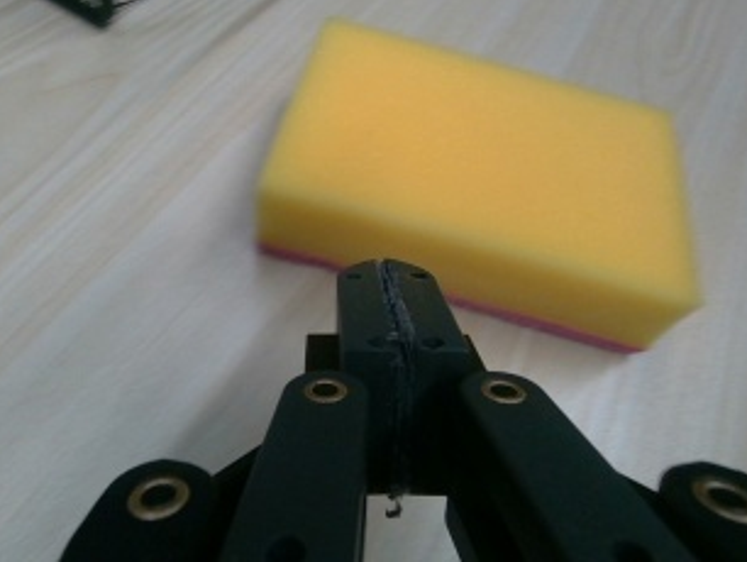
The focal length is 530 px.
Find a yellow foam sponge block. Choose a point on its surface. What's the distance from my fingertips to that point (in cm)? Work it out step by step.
Where the fingertips would meet: pixel (379, 304), depth ≈ 11.4 cm
Yellow foam sponge block: pixel (457, 164), depth ≈ 13.6 cm
Ahead = object depth - fingertip depth = 13.6 - 11.4 = 2.2 cm
Right of the fingertips ≈ 2.2 cm
Down from the fingertips ≈ -3.4 cm
Total distance = sqrt(ahead^2 + right^2 + down^2) = sqrt(2.2^2 + 2.2^2 + (-3.4)^2) = 4.6 cm
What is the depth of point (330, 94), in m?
0.14
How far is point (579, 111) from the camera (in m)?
0.15
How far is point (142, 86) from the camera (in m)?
0.18
